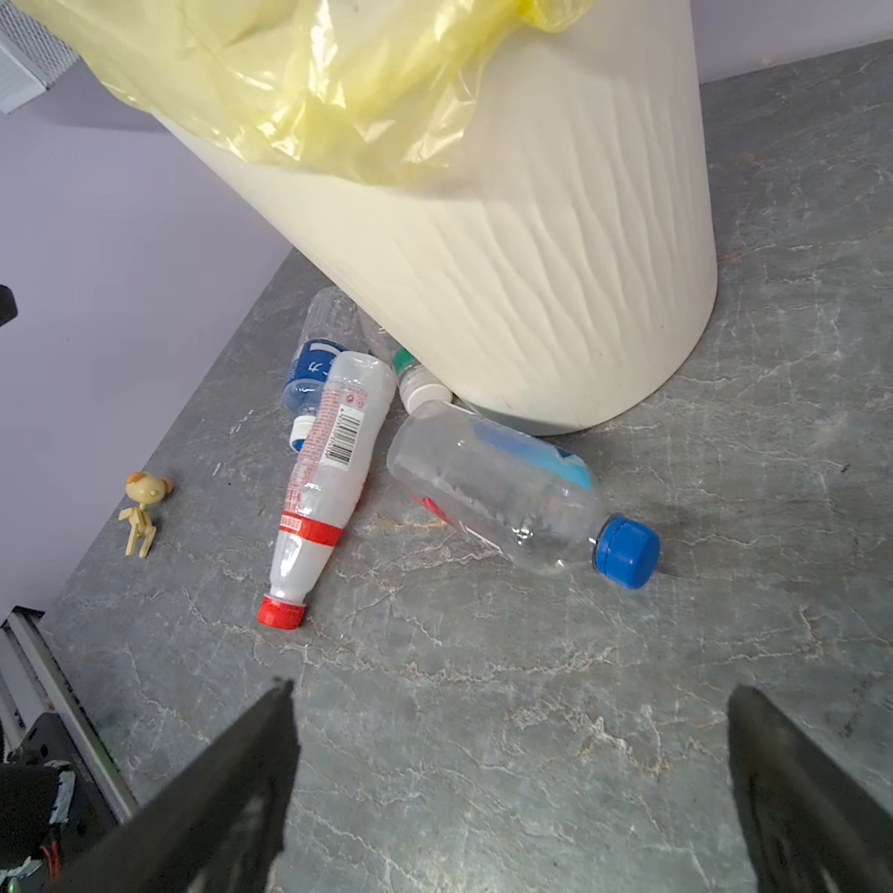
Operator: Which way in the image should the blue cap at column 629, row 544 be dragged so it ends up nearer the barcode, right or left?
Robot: left
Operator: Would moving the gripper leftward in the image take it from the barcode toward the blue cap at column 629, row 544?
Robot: no
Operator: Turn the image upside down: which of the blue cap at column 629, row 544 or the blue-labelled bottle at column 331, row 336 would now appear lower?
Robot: the blue-labelled bottle
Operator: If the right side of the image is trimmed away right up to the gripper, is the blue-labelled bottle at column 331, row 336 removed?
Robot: no
